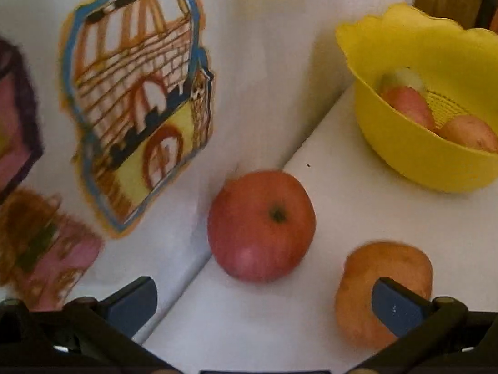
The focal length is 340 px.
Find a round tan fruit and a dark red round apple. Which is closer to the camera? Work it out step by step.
Round tan fruit: at (470, 131), depth ≈ 23.7 cm
Dark red round apple: at (260, 226), depth ≈ 18.0 cm
Compare the depths: 18.0 < 23.7
Closer to the camera: dark red round apple
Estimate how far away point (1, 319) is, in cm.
6.8
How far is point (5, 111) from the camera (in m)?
0.06
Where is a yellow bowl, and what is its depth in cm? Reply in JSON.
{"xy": [470, 72], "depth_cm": 29.0}
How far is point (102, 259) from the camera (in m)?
0.12
